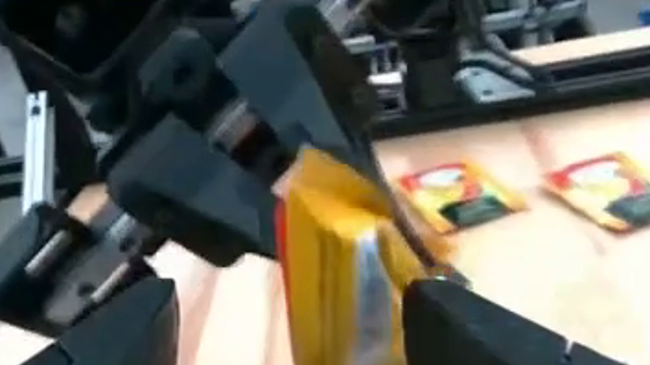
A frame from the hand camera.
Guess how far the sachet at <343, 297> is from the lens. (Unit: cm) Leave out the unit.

11

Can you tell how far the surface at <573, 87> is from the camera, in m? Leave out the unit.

0.54

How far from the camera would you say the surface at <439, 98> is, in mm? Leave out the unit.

555

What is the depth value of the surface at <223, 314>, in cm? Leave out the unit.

37

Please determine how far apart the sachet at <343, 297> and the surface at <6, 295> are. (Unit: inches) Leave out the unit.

4

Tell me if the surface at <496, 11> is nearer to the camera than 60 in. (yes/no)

No.

